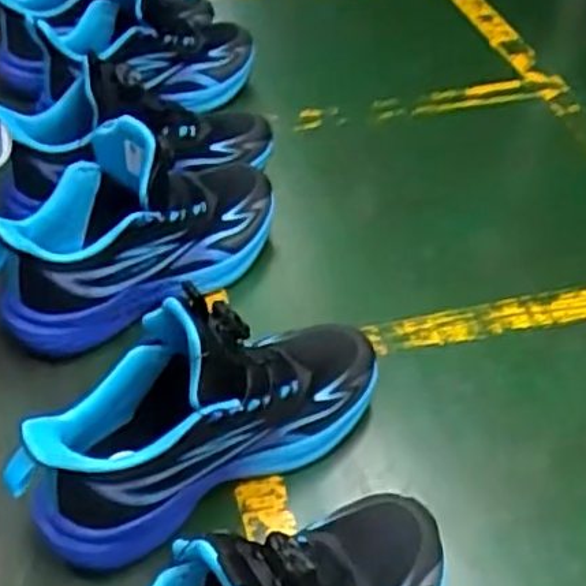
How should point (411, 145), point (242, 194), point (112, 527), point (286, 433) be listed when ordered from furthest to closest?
point (411, 145) > point (242, 194) > point (286, 433) > point (112, 527)

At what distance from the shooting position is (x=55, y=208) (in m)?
0.625

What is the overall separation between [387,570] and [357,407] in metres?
0.132

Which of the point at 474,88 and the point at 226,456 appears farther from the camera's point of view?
the point at 474,88

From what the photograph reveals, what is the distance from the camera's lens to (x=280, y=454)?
536 millimetres

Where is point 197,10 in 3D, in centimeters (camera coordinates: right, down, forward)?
(-11.0, -32.5, 94.3)

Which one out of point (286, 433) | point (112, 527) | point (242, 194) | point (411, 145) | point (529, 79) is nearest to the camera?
point (112, 527)

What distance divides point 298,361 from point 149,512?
13.6 cm

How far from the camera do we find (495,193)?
78.6cm

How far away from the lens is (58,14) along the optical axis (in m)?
0.841

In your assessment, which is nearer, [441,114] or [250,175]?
[250,175]

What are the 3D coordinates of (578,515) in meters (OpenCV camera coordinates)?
(0.183, 0.143, 0.536)

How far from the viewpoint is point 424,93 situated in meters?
0.884

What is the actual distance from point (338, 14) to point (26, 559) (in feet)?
2.641

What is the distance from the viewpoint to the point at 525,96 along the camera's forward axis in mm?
913

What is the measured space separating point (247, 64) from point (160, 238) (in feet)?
1.132

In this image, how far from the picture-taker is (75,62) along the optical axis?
734 mm

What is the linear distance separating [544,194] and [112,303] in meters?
0.419

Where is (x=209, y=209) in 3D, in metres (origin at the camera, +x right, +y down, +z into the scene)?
(-0.066, -0.066, 0.647)

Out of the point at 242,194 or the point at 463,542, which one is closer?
the point at 463,542

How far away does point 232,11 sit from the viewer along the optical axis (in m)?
1.012

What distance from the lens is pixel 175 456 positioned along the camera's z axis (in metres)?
0.463

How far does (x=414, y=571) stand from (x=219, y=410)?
0.452 ft
